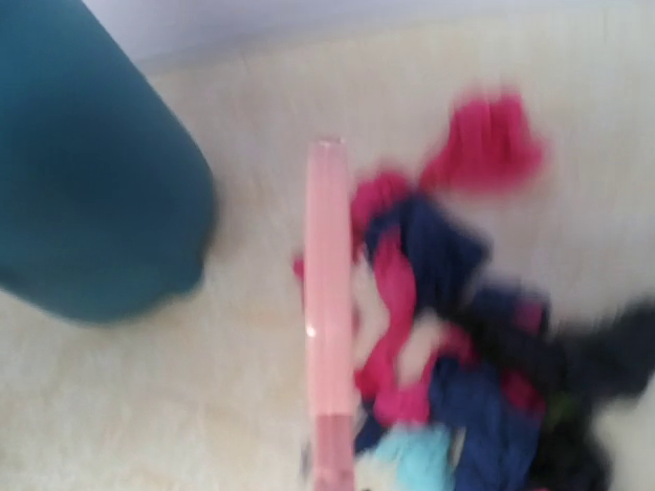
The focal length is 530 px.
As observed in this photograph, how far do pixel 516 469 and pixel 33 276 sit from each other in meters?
0.34

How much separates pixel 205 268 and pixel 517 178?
27.0 centimetres

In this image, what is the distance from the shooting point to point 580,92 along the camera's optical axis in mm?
384

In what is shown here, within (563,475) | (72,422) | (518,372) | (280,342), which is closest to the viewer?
(563,475)

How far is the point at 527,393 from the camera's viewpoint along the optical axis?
27.0cm

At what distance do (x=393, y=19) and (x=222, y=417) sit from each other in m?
0.42

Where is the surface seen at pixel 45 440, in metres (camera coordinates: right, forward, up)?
(-0.261, 0.443, -0.180)

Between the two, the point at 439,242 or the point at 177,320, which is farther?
the point at 177,320

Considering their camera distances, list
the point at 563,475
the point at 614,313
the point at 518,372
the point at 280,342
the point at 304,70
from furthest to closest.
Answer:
the point at 304,70
the point at 280,342
the point at 614,313
the point at 518,372
the point at 563,475

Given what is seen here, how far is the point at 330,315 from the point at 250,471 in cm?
27.8

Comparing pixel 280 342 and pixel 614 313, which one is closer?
pixel 614 313

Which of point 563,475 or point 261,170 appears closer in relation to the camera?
point 563,475

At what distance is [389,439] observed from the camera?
0.31 metres

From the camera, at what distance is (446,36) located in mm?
481

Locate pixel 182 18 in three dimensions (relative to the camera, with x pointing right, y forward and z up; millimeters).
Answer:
(-184, 638, 290)

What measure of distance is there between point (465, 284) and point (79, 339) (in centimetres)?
37.3

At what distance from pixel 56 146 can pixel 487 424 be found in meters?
0.30

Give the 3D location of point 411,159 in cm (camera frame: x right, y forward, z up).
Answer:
(6.7, 42.5, 6.9)

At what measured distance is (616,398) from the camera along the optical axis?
252 millimetres

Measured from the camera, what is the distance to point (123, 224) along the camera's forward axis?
371mm

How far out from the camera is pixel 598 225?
32.7 cm

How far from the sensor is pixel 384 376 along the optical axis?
1.085ft

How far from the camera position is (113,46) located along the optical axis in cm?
36.4
